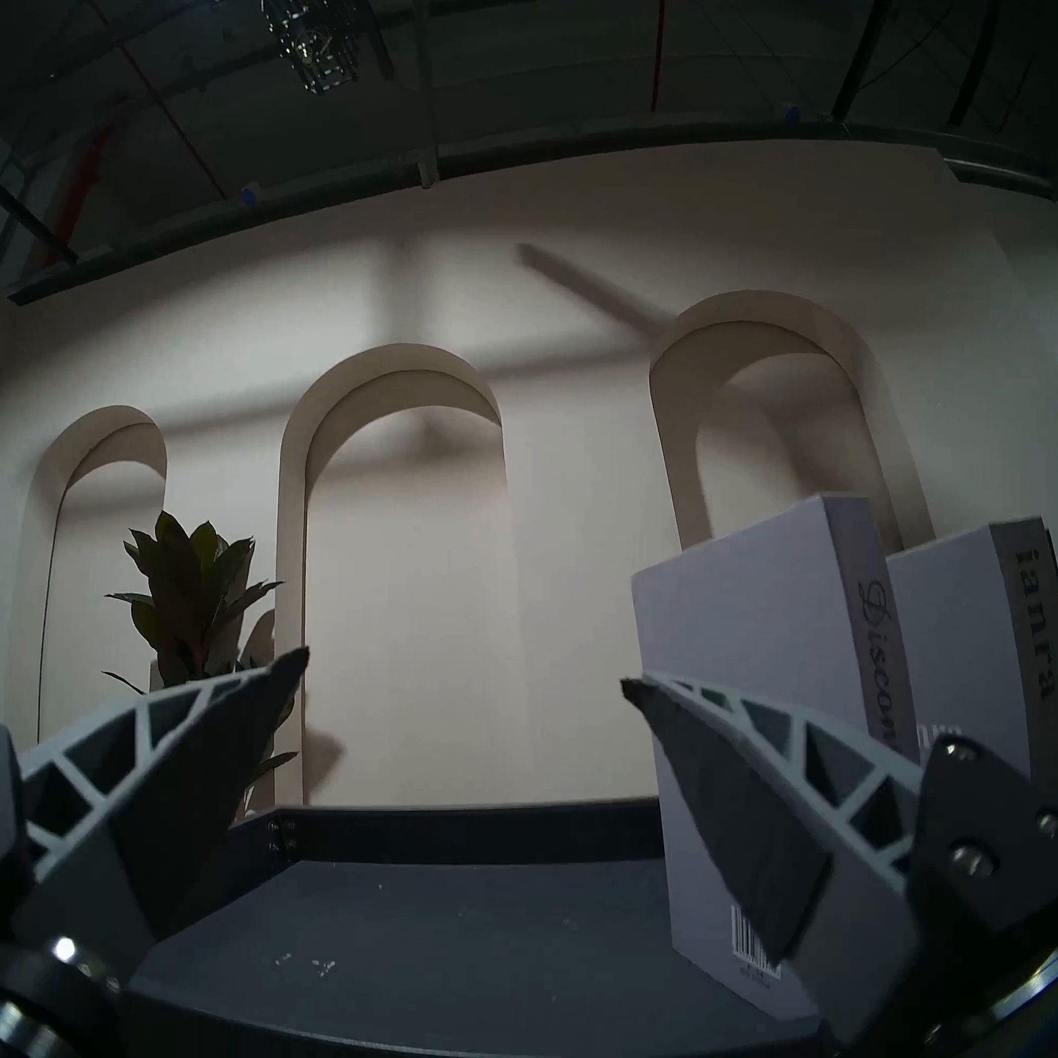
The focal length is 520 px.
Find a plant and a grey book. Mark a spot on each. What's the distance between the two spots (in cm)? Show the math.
Plant: pixel (189, 615), depth ≈ 146.8 cm
Grey book: pixel (781, 608), depth ≈ 22.0 cm
Offset in the image plane ≈ 98.0 cm
Depth offset = 146.8 - 22.0 = 124.8 cm
Distance = sqrt(offset in the image plane^2 + depth offset^2) = sqrt(98.0^2 + 124.8^2) = 158.7 cm
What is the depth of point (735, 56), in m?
2.857
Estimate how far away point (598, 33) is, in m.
2.836
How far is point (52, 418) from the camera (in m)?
2.104
